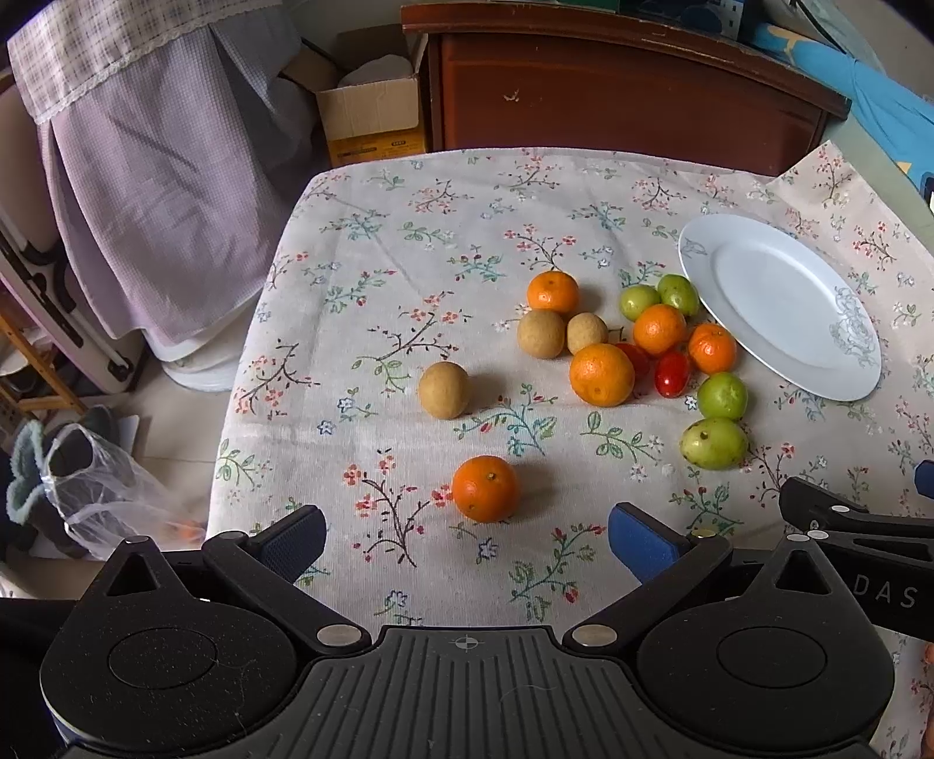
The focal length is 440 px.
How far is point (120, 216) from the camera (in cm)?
35.8
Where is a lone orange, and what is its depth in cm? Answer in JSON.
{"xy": [485, 488], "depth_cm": 17.8}
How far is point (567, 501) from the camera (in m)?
0.20
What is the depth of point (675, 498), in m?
0.20
